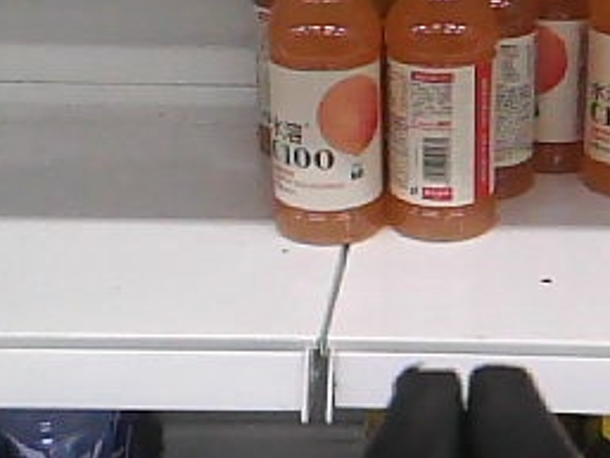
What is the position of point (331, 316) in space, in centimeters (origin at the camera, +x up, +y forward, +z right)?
(-4.4, 60.1, 1.3)

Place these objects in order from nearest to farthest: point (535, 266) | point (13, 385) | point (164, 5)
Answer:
point (13, 385)
point (535, 266)
point (164, 5)

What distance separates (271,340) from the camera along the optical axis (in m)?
0.58

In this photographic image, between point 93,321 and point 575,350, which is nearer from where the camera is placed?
point 575,350

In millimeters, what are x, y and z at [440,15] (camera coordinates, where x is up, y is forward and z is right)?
(115, 622, 71)

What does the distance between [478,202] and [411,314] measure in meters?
0.10

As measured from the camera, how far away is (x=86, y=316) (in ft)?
2.01

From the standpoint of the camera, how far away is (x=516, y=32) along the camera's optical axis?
2.193 ft

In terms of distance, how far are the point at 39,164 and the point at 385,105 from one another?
25.6cm

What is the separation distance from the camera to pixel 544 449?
9.7 cm

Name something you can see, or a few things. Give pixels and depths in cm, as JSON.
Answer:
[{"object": "orange bottles", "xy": [442, 65], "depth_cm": 62.4}]

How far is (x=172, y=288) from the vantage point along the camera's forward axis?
25.07 inches

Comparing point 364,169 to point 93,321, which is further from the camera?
point 364,169

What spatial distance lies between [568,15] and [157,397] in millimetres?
336

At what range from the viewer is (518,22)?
66.8 cm

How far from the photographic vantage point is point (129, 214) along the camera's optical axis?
723 mm

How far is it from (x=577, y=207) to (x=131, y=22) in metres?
0.37

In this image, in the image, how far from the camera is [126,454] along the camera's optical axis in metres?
0.88
